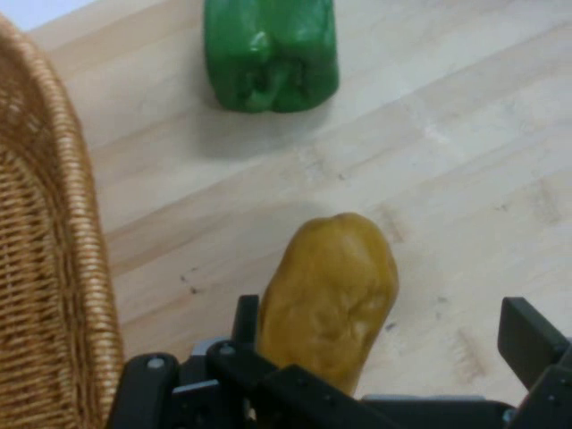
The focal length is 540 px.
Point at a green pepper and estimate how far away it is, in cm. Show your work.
Position in the image: (271, 54)
Opposite edges: (206, 56), (336, 56)
Apparent size = 336 − 206 = 130 px
Real size ≈ 6.1 cm
Distance = focal length × real size / apparent size = 540 × 6.1 / 130 = 25.3 cm
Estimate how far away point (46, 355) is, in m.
0.265
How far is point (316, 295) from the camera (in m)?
0.214
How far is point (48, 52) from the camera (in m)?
0.323
